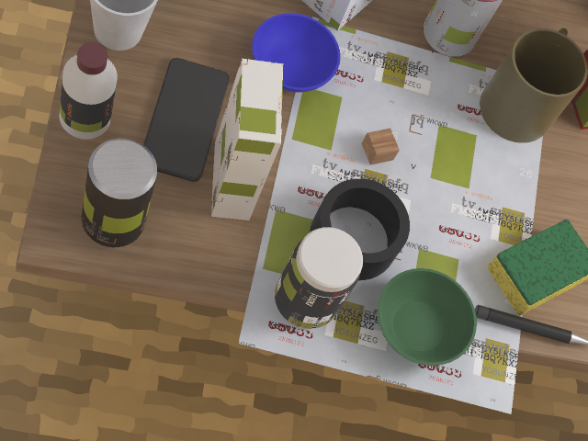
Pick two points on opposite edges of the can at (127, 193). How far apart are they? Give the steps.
Physical span: about 6.4 cm
Edge pixels: (85, 188), (151, 197)
Span in the image = sqrt((151 - 85)^2 + (197 - 188)^2) = 67 px
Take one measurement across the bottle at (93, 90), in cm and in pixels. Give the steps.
Physical span: about 5.3 cm
Edge pixels: (61, 86), (114, 94)
Span in the image = sqrt((114 - 61)^2 + (94 - 86)^2) = 54 px
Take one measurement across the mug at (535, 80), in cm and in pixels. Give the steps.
Physical span: about 13.5 cm
Edge pixels: (495, 131), (569, 38)
Span in the image = sqrt((569 - 495)^2 + (131 - 38)^2) = 119 px
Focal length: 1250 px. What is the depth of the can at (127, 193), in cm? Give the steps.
Distance from the camera = focal length * physical span / span in the image = 1250 * 6.4 / 67 = 119.4 cm
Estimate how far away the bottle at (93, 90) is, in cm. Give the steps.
Distance from the camera = focal length * physical span / span in the image = 1250 * 5.3 / 54 = 122.7 cm
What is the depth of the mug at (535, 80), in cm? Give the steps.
Distance from the camera = focal length * physical span / span in the image = 1250 * 13.5 / 119 = 141.8 cm
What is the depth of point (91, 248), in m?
1.284
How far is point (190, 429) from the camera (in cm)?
205.4
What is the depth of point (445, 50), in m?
1.469
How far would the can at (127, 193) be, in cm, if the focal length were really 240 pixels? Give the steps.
Distance from the camera = focal length * physical span / span in the image = 240 * 6.4 / 67 = 22.9 cm
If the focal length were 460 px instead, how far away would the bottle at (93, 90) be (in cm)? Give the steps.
Distance from the camera = focal length * physical span / span in the image = 460 * 5.3 / 54 = 45.1 cm
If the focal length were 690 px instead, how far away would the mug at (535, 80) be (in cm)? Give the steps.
Distance from the camera = focal length * physical span / span in the image = 690 * 13.5 / 119 = 78.3 cm
